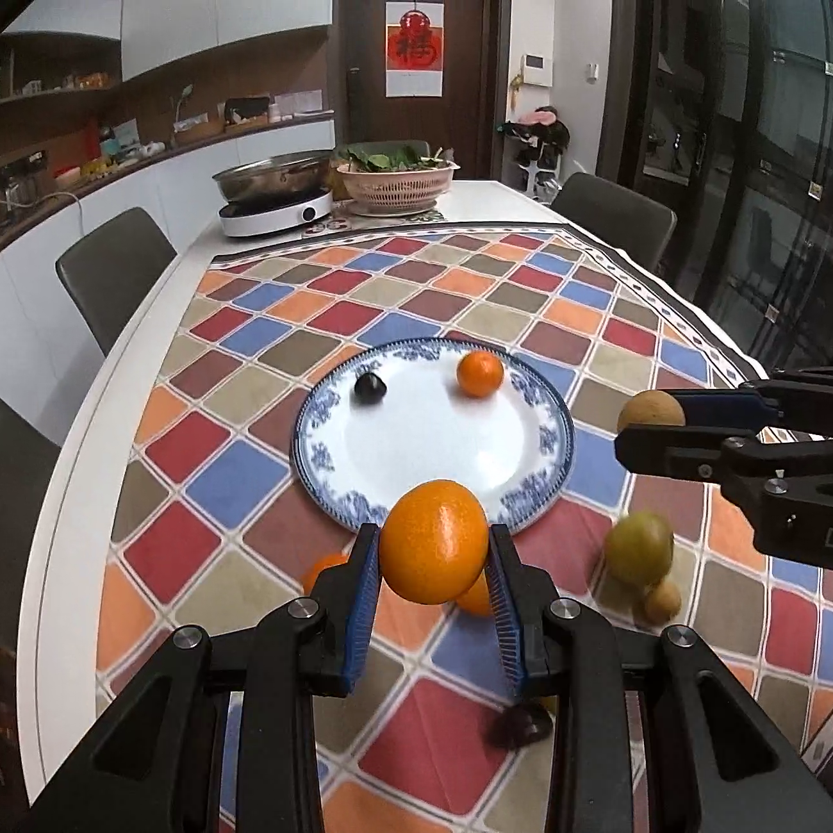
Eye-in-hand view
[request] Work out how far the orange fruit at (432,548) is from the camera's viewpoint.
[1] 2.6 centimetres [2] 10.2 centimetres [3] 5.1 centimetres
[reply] 2
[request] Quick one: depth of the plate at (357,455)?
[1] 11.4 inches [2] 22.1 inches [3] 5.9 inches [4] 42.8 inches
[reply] 1
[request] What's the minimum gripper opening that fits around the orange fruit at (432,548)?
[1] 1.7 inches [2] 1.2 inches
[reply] 2
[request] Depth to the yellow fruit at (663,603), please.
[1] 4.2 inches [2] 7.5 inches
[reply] 2
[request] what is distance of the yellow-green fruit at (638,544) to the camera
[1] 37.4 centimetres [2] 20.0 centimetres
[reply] 2
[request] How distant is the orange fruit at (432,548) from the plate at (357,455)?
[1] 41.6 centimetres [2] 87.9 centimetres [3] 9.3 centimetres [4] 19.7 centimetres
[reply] 4
